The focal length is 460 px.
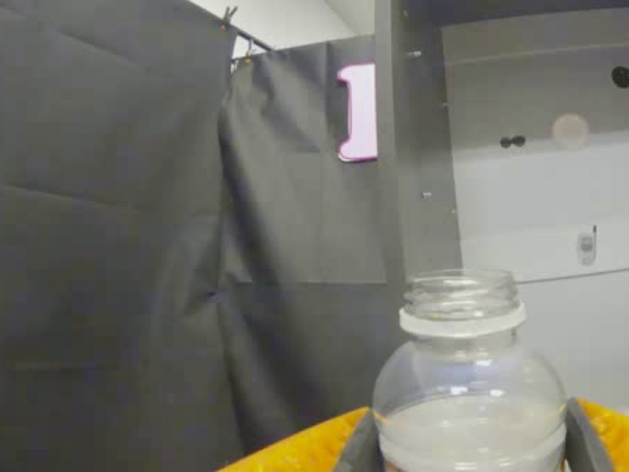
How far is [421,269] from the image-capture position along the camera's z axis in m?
0.37

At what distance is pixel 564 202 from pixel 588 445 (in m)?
0.52

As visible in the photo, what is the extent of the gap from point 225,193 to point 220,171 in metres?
0.09

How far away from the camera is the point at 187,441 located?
949 millimetres

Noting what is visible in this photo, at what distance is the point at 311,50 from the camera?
1283 millimetres

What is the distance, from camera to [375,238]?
1050mm

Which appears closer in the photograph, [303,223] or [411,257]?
[411,257]

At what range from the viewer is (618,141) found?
499mm

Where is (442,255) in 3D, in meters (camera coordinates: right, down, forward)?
(0.136, 0.025, 0.471)

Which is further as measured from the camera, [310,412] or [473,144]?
[310,412]

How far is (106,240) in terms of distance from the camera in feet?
3.07

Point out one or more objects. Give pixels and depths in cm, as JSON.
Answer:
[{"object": "bottle", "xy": [473, 451], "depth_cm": 10.4}, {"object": "cabinet", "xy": [562, 154], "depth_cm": 53.6}]

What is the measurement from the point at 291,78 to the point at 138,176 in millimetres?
563

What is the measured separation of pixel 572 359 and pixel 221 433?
2.794 feet

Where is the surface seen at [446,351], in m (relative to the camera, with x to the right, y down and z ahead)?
(0.034, 0.037, 0.117)

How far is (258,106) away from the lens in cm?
125.0

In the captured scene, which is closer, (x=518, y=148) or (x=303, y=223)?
(x=518, y=148)

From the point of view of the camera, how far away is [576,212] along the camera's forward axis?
525 mm
